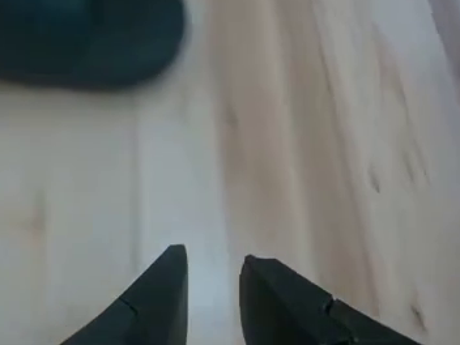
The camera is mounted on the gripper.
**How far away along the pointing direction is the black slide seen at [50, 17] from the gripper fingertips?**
98 millimetres.

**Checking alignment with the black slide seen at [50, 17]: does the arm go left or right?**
Left.

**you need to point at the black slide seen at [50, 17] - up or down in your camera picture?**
Up.

